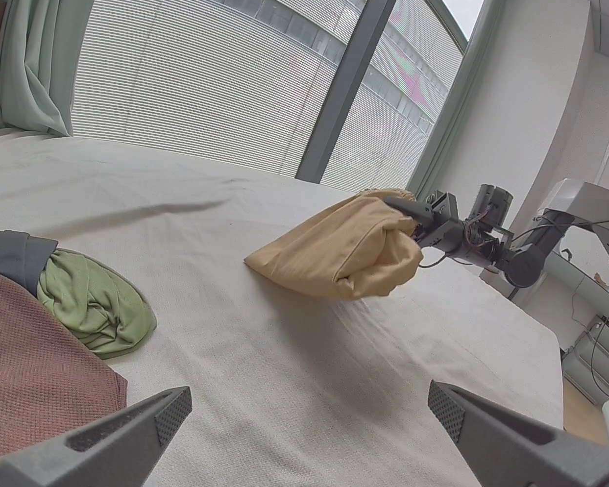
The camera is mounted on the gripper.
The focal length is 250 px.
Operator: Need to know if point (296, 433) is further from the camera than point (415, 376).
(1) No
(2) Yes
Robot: (1)
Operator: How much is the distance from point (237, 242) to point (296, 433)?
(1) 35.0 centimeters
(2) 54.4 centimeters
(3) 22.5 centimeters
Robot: (1)
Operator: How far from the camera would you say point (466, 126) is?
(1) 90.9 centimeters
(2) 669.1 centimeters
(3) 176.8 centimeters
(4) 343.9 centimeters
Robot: (3)
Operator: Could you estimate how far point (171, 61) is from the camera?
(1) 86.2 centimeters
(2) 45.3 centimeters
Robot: (1)
